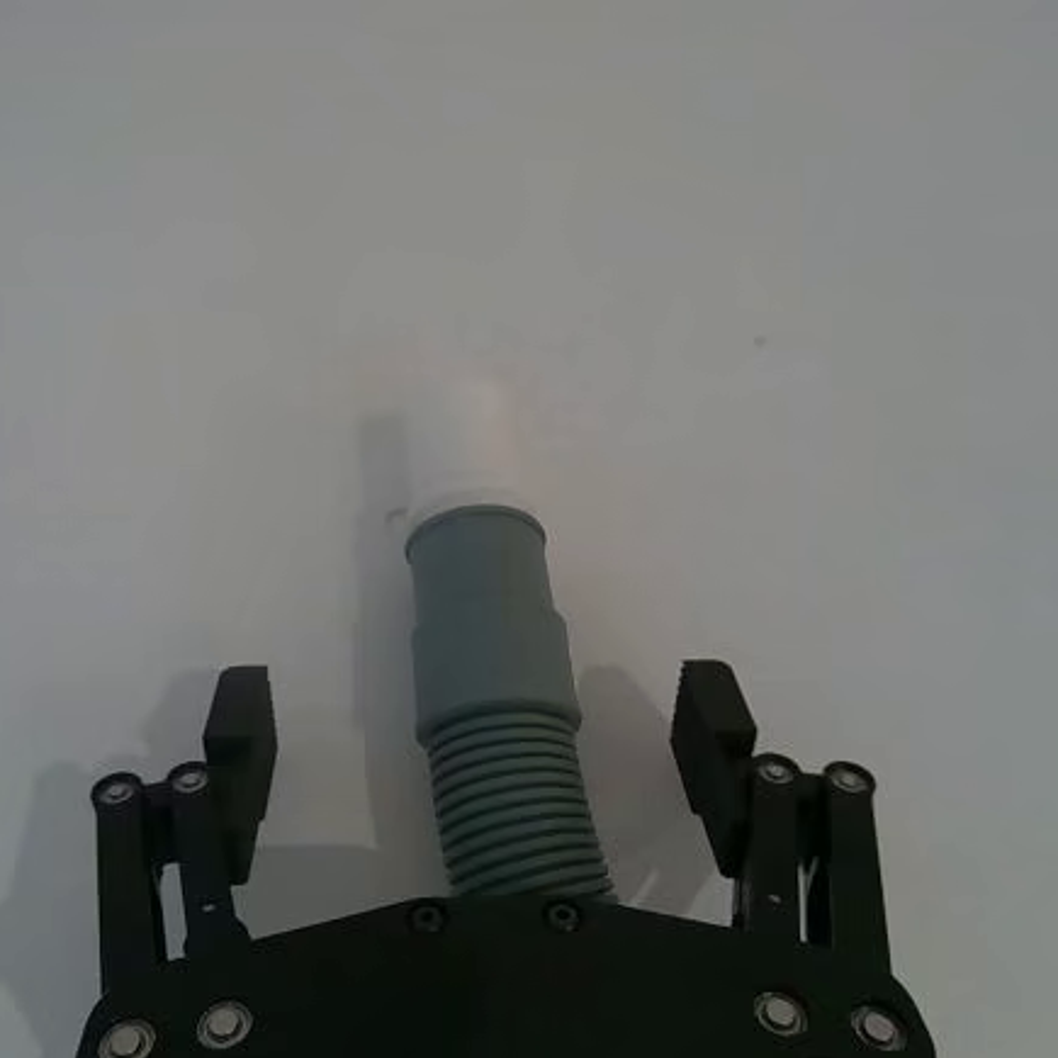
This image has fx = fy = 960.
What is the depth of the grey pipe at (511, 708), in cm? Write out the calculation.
Actual size: about 2.6 cm
Opposite edges: (417, 725), (575, 697)
Size in pixels = sqrt((575 - 417)^2 + (725 - 697)^2) = 160 px
Distance = focal length * actual size / size in pixels = 960 * 2.6 / 160 = 15.6 cm
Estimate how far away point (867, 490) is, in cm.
20.1
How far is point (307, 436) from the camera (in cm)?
20.3
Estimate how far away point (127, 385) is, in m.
0.204
